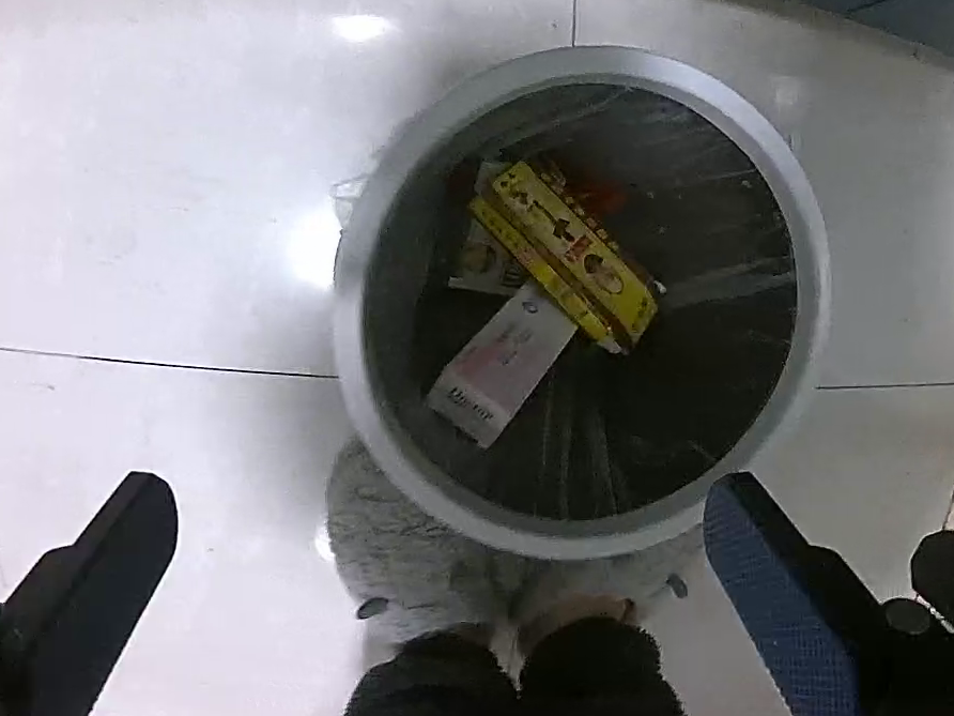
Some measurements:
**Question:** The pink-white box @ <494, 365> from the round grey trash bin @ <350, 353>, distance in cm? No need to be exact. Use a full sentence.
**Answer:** The direct distance between the pink-white box @ <494, 365> and the round grey trash bin works out to 10 cm.

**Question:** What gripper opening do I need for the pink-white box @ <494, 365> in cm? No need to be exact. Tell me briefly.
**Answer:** The pink-white box @ <494, 365> has a width of 5 cm.

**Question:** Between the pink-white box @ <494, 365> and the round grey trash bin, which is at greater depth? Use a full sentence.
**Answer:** Seen from the camera, of the pink-white box @ <494, 365> and the round grey trash bin the further one is the pink-white box.

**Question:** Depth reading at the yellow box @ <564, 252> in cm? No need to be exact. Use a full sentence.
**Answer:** From where the picture was taken, the yellow box @ <564, 252> is about 42 cm away.

